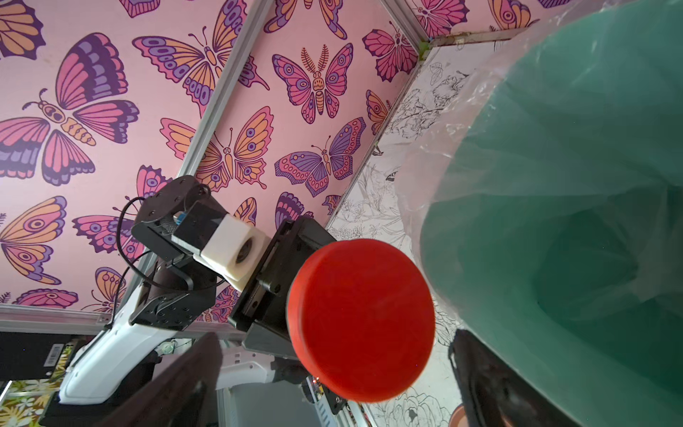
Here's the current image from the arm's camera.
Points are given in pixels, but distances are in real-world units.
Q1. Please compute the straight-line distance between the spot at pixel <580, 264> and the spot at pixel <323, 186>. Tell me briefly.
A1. Best guess: 58.3cm.

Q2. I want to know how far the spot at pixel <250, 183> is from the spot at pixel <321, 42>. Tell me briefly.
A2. Estimated: 37.4cm.

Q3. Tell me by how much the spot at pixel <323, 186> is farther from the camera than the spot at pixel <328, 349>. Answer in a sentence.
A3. Depth difference is 65.5cm.

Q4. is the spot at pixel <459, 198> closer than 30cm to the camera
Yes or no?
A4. yes

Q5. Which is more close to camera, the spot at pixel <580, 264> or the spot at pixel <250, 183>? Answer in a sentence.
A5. Pretty sure it's the spot at pixel <580, 264>.

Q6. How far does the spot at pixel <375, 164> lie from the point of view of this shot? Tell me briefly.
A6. Around 65.8cm.

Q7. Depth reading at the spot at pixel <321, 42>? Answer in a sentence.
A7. The spot at pixel <321, 42> sits about 58.4cm away.

